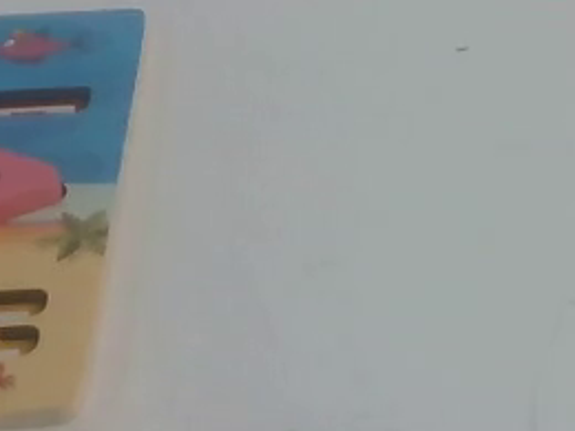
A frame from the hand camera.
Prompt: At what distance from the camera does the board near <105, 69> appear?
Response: 17 in

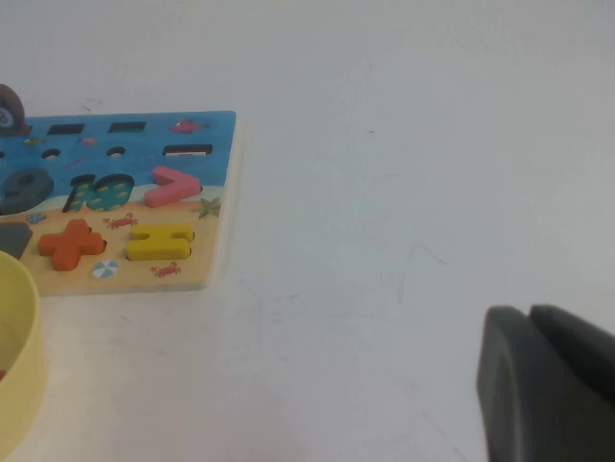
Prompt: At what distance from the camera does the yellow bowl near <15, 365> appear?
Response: 9 in

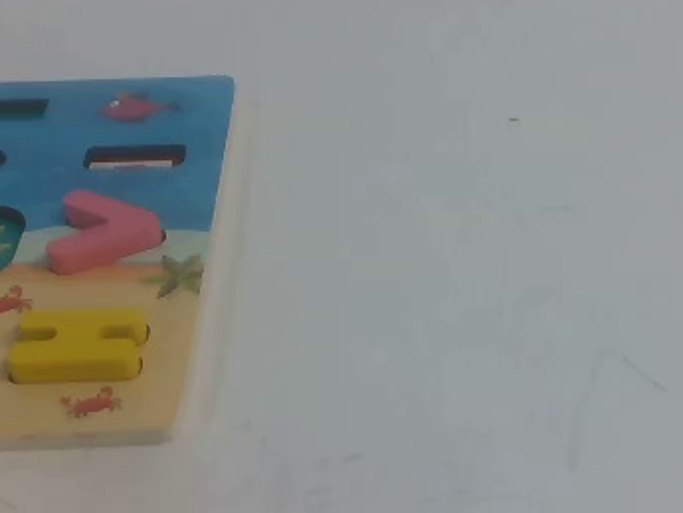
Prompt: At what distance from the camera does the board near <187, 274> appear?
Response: 14 in

